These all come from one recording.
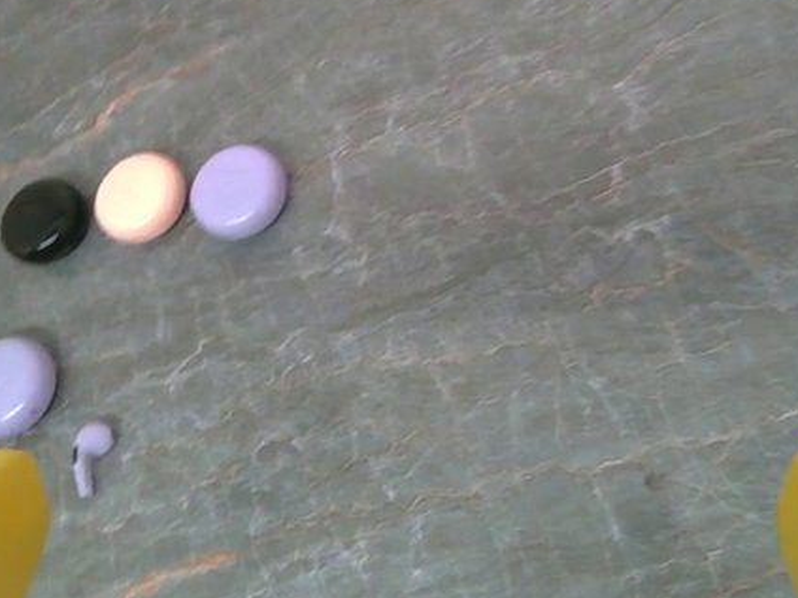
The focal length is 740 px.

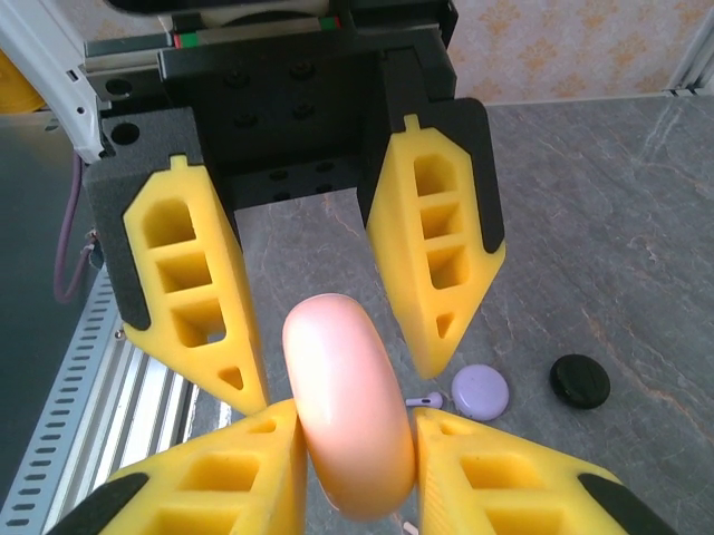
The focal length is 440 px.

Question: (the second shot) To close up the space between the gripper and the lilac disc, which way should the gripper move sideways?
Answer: Right.

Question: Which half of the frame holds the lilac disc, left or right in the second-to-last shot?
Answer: Left.

